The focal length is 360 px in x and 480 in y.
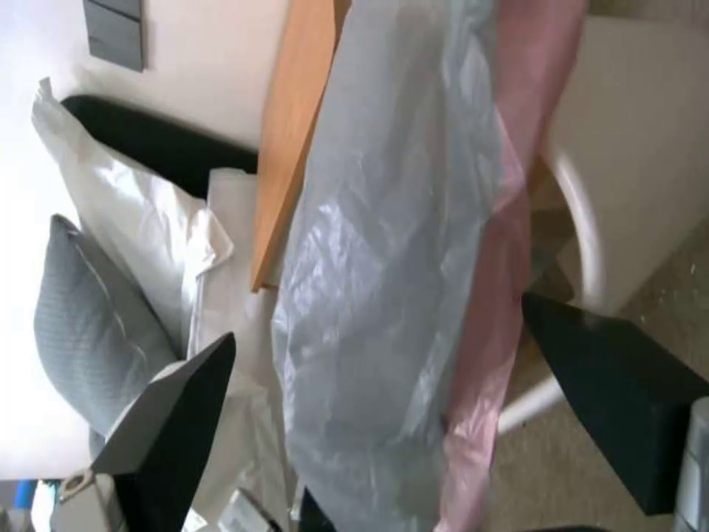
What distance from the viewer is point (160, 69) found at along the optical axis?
69.5 cm

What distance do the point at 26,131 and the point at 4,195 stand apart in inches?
8.84

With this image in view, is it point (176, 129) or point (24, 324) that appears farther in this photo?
point (24, 324)

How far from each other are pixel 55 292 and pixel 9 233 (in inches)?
20.99

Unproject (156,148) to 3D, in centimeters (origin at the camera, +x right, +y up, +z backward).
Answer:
(-42.4, 19.0, -75.6)

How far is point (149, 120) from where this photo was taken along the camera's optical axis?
0.75 m

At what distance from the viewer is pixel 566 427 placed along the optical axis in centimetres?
52.4

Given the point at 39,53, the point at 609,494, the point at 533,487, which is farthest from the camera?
the point at 39,53

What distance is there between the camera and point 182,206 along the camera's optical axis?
0.73 m

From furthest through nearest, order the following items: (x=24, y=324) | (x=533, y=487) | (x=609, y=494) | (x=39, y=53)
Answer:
1. (x=24, y=324)
2. (x=39, y=53)
3. (x=533, y=487)
4. (x=609, y=494)

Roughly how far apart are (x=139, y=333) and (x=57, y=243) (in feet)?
0.62

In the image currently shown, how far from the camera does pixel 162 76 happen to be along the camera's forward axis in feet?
2.31

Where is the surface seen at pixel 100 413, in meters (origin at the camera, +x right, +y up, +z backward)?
(-0.485, -0.207, -0.669)

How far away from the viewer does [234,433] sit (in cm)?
53.4

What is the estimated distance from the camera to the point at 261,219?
1.951 ft

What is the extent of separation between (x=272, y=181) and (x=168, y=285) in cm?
34.4

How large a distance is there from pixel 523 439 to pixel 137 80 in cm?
87.7

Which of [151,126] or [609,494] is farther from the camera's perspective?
[151,126]

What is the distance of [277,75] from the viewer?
63.8 centimetres

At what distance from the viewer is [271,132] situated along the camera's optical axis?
0.62m

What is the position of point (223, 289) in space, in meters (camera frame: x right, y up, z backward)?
(-0.252, -0.031, -0.678)

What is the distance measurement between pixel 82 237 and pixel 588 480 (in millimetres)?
899

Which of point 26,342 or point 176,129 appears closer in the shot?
point 176,129
